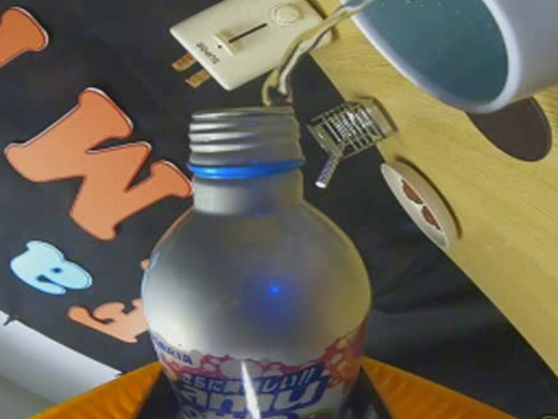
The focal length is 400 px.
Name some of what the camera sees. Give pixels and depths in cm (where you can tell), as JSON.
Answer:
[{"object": "bottle", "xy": [255, 305], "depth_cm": 9.2}, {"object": "white cup", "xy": [510, 4]}]

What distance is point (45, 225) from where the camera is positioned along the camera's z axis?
0.92 m

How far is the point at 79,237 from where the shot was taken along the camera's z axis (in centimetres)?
97.2

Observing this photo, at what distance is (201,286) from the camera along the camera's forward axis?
0.09m

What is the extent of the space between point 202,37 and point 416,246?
1.09 metres

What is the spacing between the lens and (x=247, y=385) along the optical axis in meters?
0.10

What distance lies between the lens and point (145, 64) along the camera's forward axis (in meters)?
0.75

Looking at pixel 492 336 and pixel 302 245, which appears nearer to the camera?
pixel 302 245

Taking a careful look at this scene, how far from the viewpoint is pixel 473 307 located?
122.3cm

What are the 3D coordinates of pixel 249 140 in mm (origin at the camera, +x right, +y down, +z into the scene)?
(-7, -19, 94)

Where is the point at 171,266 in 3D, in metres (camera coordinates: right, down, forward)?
(-0.027, 0.016, 0.099)

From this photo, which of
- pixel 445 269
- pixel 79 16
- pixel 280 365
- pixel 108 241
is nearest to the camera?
pixel 280 365

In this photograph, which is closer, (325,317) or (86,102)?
(325,317)

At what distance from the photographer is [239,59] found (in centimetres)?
44.4

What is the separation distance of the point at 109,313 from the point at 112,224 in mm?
423

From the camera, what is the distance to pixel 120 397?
0.10 meters

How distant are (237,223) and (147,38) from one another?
2.556 feet

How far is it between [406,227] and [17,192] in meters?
1.12
